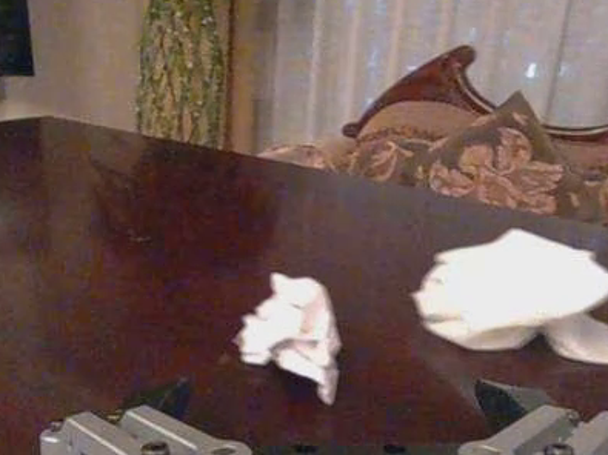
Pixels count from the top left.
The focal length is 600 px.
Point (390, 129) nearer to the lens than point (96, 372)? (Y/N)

N

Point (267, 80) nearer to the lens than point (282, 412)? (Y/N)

N

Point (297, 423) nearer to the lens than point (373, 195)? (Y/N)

Y

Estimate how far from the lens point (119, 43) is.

Approximately 289.9 cm.

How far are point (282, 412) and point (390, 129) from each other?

The distance is about 149.1 cm.

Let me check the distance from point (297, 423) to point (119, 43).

roughly 297.8 cm

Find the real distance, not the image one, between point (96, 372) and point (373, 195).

About 31.0 cm, straight-line.

